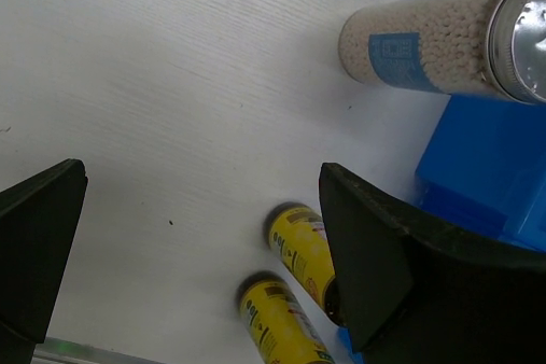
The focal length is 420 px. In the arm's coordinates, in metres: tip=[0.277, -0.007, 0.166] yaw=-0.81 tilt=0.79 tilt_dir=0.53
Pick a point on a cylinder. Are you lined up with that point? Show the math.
Cylinder: pixel (291, 348)
Spot straight below the gripper: (159, 121)
Gap right in the picture ~ 0.070 m
Gap up in the picture ~ -0.130 m
Picture right, in the arm's axes = (cos(yaw), sin(yaw)) = (cos(-0.81), sin(-0.81)) = (0.689, -0.724)
Picture up, in the arm's axes = (-sin(yaw), cos(yaw)) = (0.724, 0.689)
Move = gap right * picture right + gap up * picture up = 0.070 * (0.689, -0.724) + (-0.130) * (0.724, 0.689) = (-0.046, -0.140) m
Target = tip + move = (0.277, -0.007) + (-0.046, -0.140) = (0.231, -0.147) m
Distance to move = sqrt((-0.046)**2 + (-0.140)**2) = 0.147 m
Lined up (within 0.02 m)? 0.147 >= 0.02, so no
